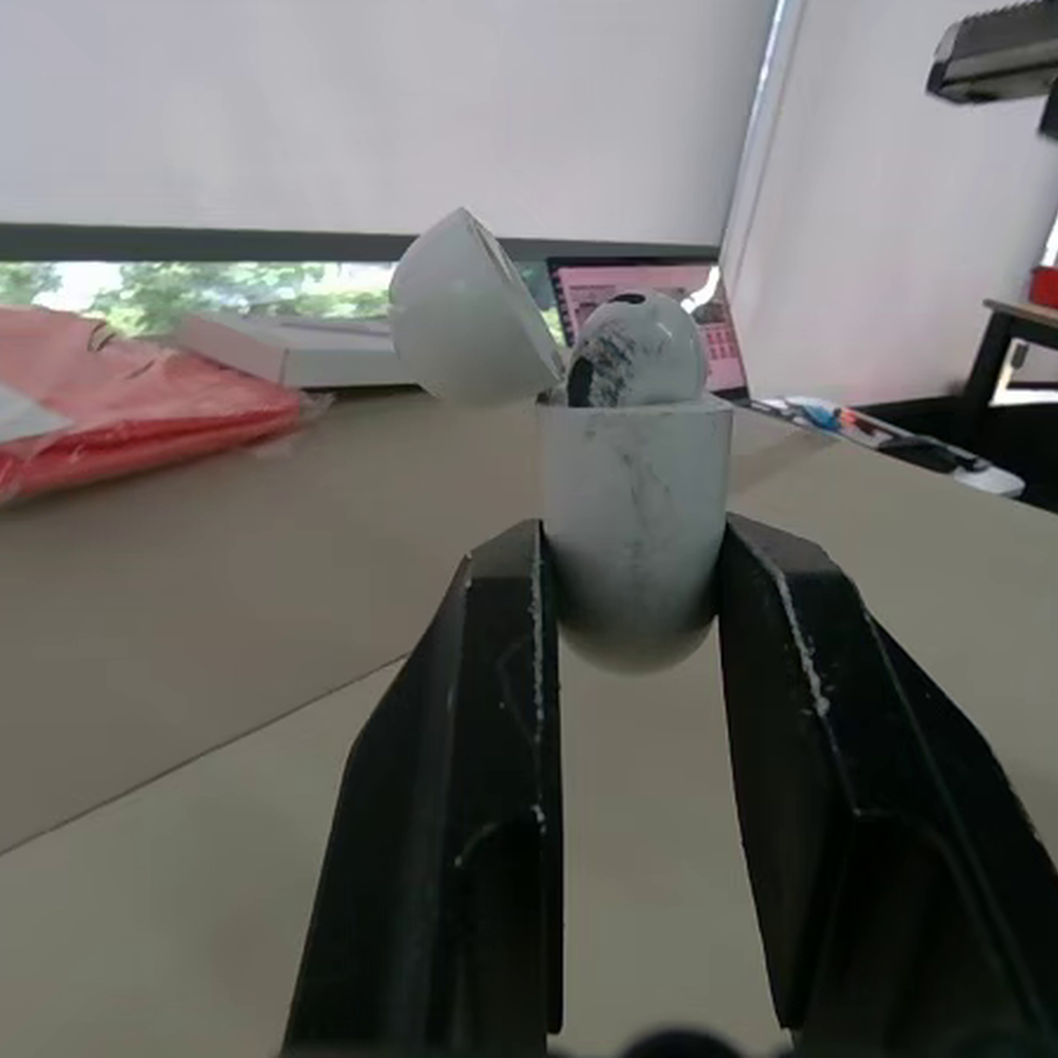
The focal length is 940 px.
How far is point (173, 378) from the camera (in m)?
0.461
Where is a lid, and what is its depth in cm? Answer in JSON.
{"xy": [472, 338], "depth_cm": 9.5}
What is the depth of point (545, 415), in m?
0.095
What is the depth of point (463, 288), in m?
0.094
